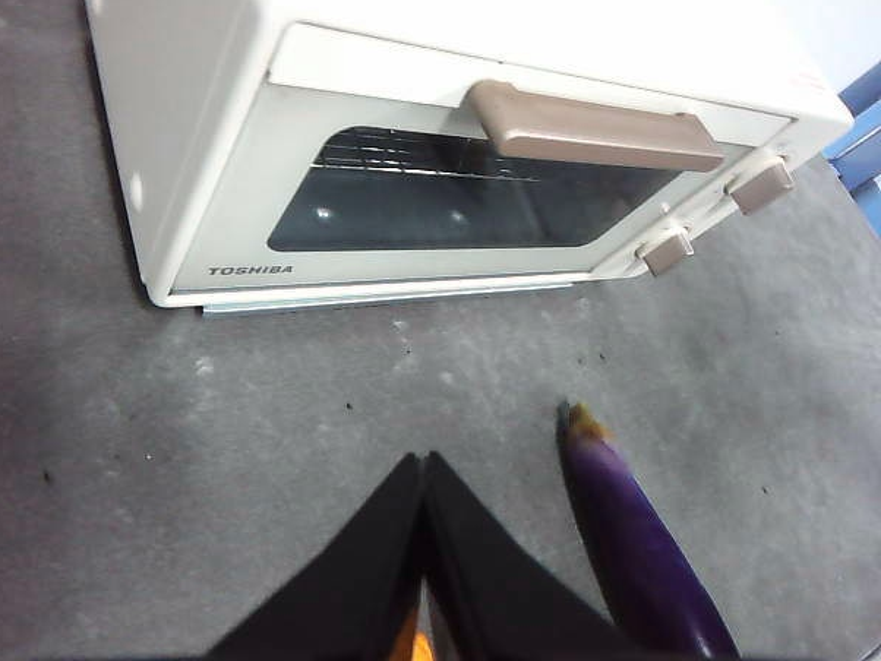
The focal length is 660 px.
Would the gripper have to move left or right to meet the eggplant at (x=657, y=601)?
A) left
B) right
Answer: B)
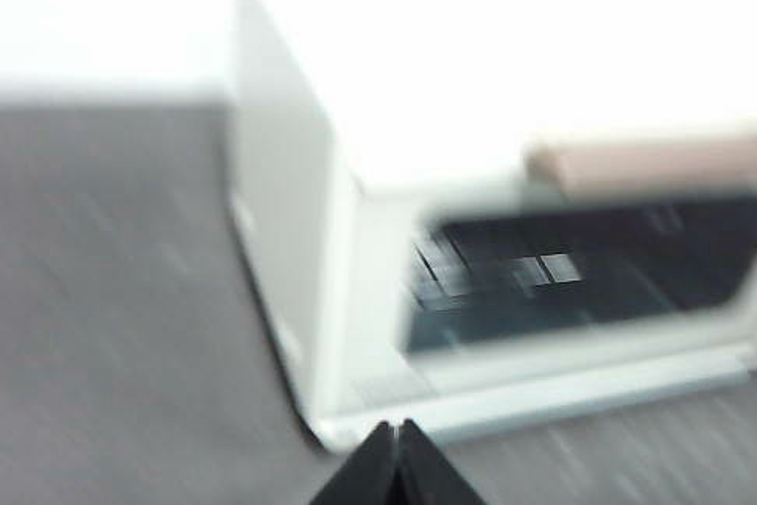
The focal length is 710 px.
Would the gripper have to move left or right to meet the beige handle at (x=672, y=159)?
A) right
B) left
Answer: A)
